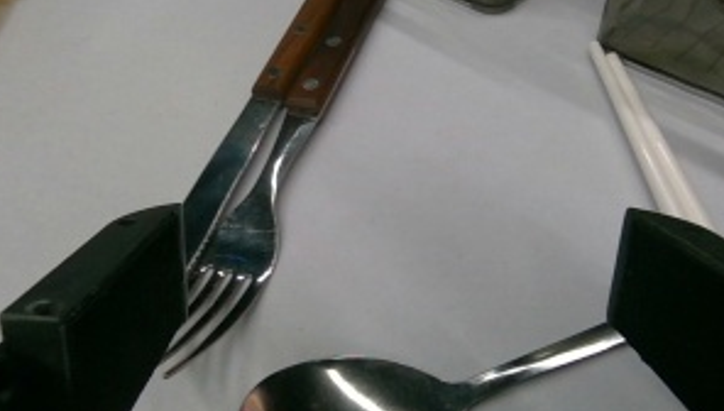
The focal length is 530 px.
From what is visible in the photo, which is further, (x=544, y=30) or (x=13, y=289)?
(x=544, y=30)

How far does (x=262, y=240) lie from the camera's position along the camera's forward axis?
0.161 m

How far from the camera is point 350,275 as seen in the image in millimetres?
153

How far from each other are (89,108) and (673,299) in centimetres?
21.7

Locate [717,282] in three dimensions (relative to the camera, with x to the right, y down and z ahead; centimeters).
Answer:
(4.8, 1.0, 7.3)

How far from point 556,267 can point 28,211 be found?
17.6cm

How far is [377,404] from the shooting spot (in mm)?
119

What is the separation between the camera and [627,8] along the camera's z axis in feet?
0.601

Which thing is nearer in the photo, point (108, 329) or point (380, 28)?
point (108, 329)

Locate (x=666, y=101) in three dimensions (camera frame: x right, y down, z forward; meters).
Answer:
(0.103, -0.035, 0.182)

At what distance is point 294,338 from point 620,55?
154mm

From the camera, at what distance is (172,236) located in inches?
3.43

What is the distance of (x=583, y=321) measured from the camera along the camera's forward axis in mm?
137

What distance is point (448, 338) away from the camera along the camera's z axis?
5.44 inches

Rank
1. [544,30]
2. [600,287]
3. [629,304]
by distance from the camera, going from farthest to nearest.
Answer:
[544,30], [600,287], [629,304]

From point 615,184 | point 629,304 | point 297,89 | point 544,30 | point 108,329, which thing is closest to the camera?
point 108,329

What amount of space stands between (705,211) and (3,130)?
0.256m

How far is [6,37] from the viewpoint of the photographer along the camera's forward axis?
10.35 inches

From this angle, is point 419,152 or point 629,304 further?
point 419,152

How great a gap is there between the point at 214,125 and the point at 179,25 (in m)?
0.080

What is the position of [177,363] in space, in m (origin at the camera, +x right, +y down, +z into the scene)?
(-0.049, 0.042, 0.141)

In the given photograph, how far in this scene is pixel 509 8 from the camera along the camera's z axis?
0.740 ft

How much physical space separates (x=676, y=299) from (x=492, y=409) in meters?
0.058
